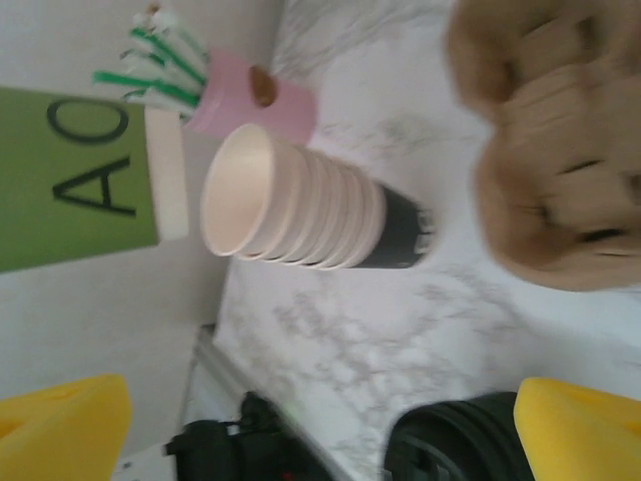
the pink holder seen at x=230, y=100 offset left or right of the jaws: Left by 11.0 cm
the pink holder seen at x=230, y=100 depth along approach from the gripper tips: 42.0 cm
